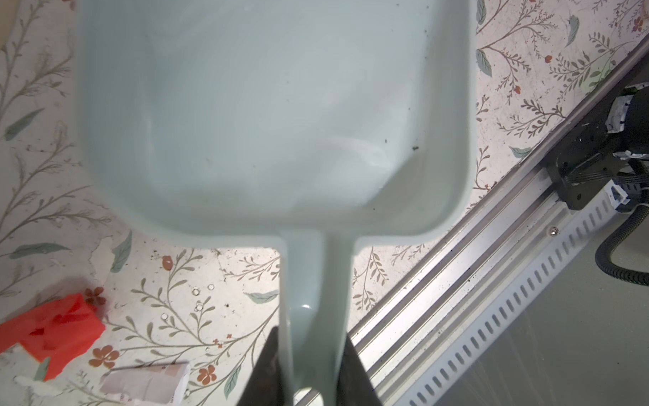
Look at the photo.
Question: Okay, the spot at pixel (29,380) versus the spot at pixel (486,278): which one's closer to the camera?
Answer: The spot at pixel (29,380)

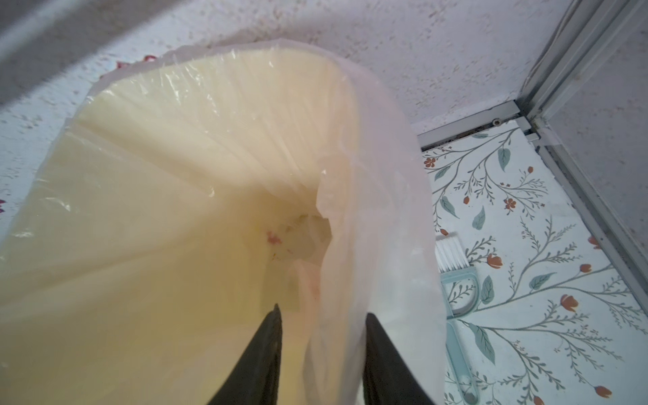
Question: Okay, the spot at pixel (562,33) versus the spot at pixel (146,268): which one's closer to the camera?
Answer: The spot at pixel (146,268)

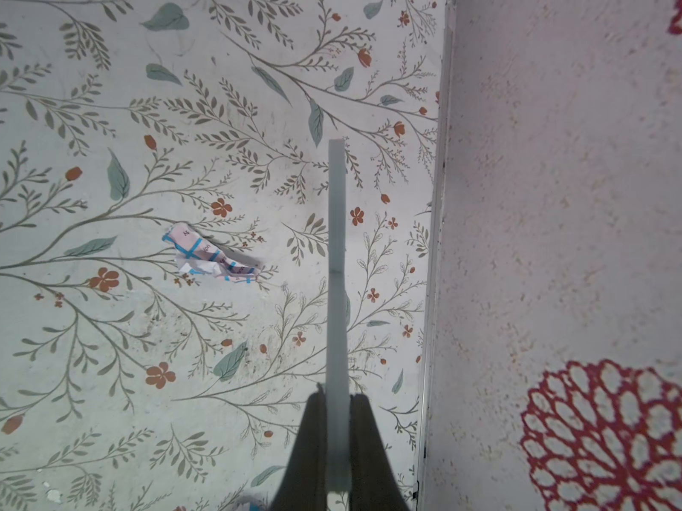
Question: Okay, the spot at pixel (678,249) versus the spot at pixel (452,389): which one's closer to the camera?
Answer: The spot at pixel (678,249)

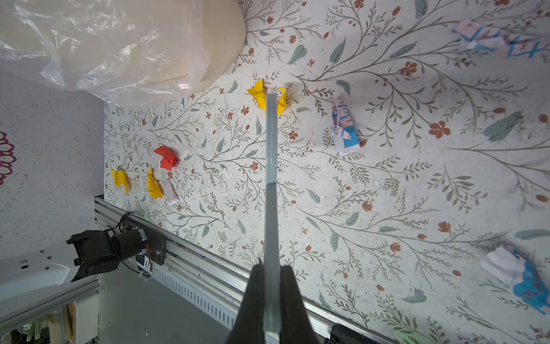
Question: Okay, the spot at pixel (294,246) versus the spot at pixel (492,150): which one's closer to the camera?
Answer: The spot at pixel (492,150)

